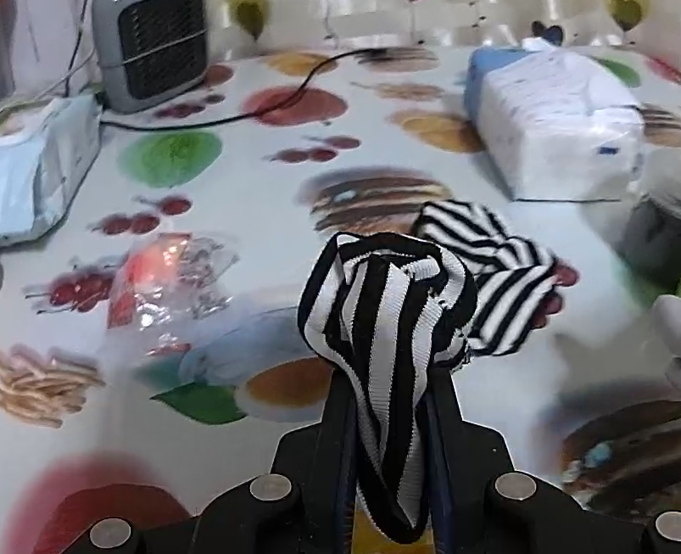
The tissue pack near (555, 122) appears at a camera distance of 11.2 inches.
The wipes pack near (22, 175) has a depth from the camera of 11.0 inches.
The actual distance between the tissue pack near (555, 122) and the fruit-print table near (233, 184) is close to 8.5 inches.
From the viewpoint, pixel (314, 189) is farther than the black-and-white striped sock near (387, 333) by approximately 9.2 inches.
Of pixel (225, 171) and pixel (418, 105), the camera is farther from pixel (418, 105).
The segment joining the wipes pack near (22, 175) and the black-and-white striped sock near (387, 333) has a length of 10.9 inches.
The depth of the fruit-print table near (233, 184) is 13.9 inches.
